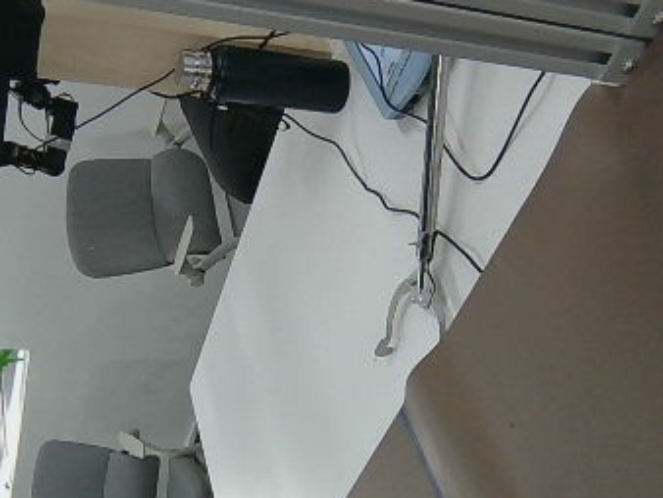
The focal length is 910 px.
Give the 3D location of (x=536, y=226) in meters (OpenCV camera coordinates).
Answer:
(0.151, -0.016, 0.696)

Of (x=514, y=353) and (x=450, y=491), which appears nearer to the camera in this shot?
(x=514, y=353)

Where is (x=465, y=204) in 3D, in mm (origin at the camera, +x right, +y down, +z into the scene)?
(138, -45, 969)

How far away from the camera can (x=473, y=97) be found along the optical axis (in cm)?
97.5

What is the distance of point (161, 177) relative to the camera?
8.509ft

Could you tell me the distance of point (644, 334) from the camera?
59.2 cm

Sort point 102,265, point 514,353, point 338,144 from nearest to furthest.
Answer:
point 514,353, point 338,144, point 102,265

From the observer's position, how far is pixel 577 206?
25.91 inches

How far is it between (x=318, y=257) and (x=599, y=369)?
696mm

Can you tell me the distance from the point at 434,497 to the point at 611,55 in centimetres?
39.5

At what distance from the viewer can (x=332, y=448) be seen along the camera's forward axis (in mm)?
1205

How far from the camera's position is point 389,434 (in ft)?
2.853

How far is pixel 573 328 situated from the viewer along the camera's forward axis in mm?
652

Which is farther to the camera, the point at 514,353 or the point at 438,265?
the point at 438,265

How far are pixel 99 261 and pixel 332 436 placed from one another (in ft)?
4.525

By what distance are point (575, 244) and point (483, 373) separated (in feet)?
0.466

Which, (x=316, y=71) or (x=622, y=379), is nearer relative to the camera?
(x=622, y=379)

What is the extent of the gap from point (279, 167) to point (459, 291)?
1.794 feet

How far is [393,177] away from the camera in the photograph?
111.8 centimetres

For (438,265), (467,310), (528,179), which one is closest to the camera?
(467,310)

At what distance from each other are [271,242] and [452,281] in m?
0.517

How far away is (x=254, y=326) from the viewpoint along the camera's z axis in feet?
4.902

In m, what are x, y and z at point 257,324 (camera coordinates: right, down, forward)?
(-0.121, 0.124, 1.486)
